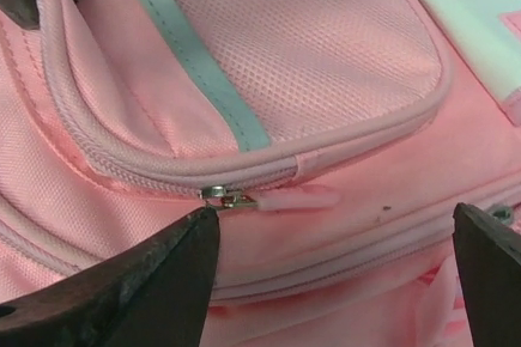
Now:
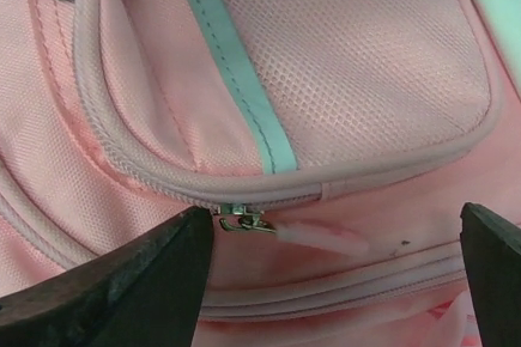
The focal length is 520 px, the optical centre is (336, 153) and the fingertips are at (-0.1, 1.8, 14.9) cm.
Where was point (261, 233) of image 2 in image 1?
[244, 209]
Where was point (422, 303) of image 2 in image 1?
[411, 269]
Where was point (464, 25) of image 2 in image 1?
[406, 8]
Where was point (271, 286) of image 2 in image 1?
[264, 264]
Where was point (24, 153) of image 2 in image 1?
[7, 168]
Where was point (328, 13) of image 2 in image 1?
[280, 14]
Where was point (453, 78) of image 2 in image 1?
[404, 53]
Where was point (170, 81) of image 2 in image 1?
[139, 84]
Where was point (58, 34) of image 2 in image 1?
[28, 58]
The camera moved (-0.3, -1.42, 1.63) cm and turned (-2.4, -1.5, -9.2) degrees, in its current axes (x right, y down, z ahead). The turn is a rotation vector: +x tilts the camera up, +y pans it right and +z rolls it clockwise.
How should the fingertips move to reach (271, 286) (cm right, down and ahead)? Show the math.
In image 1: (264, 264)
Lens distortion: small
With the camera's turn undone = (264, 264) rotated by (2.4, 1.5, 9.2) degrees = (263, 229)
Parallax in y = 229 - 286 = -57 px
Pixels from centre = 229 - 153 = 76 px
Depth = (focal length * move down - pixels from centre * move ahead) / parallax = (520 * (-1.42) - 76 * 1.63) / (-57) = (-738.4 - 123.88) / (-57) = -862.28 / (-57) = 15.1 cm
Right of the camera = (x - centre x) * depth / focal length = (271 - 336) * 15.1 / 520 = -1.9 cm
Down from the camera = (y - centre y) * depth / focal length = (286 - 153) * 15.1 / 520 = 3.9 cm
Offset = (right, down, depth) - fingertips = (-1.9, 3.9, 15.1) - (-0.1, 1.8, 14.9) = (-1.8, 2.1, 0.2) cm
Between the fingers? maybe
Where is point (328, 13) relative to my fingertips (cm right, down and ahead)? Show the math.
In image 1: (280, 14)
Lens distortion: small
With the camera's turn undone = (280, 14) rotated by (2.4, 1.5, 9.2) degrees = (318, -15)
Parallax in y = -15 - 13 = -28 px
Pixels from centre = -15 - 153 = -168 px
Depth = (focal length * move down - pixels from centre * move ahead) / parallax = (520 * (-1.42) - (-168) * 1.63) / (-28) = (-738.4 - (-273.84)) / (-28) = -464.56 / (-28) = 16.6 cm
Right of the camera = (x - centre x) * depth / focal length = (328 - 336) * 16.6 / 520 = -0.3 cm
Down from the camera = (y - centre y) * depth / focal length = (13 - 153) * 16.6 / 520 = -4.5 cm
Offset = (right, down, depth) - fingertips = (-0.3, -4.5, 16.6) - (-0.1, 1.8, 14.9) = (-0.2, -6.3, 1.7) cm
Between the fingers? no
